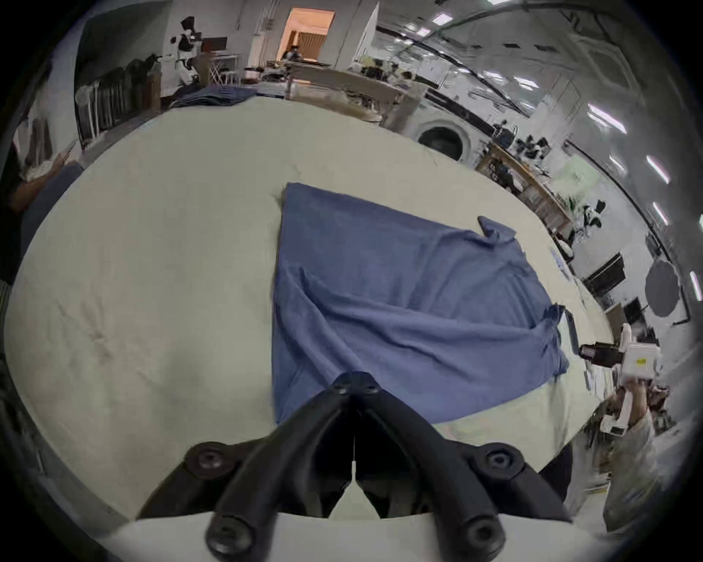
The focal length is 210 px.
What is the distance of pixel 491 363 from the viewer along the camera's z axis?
0.256 metres

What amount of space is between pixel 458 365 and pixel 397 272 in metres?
0.150

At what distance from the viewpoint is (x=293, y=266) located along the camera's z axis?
0.226 m

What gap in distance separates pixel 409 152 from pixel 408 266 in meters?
0.542

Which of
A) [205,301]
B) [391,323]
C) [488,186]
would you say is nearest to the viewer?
[205,301]

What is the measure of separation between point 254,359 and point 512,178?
16.026 ft

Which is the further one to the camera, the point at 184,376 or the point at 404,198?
the point at 404,198

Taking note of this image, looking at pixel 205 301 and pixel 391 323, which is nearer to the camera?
pixel 205 301

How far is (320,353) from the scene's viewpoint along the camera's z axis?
0.613ft

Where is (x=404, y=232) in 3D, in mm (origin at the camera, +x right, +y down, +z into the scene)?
(88, -82, 336)

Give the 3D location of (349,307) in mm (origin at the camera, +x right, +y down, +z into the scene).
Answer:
(-2, 27, 219)

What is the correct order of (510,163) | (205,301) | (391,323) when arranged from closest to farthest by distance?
(205,301) < (391,323) < (510,163)

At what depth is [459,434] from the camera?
0.187 m

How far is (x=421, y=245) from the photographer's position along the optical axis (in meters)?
0.334

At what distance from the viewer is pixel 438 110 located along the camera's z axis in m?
0.960

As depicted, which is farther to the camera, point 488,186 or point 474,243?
point 488,186

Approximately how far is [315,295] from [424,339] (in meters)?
0.139

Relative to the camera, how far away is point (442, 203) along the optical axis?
1.501 ft

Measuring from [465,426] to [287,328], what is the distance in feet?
0.809

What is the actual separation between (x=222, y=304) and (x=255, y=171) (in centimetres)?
24.2

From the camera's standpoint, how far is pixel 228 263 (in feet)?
0.671

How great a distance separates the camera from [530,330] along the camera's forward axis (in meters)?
0.317

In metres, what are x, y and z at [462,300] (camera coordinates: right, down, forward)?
(0.176, 0.031, 0.302)
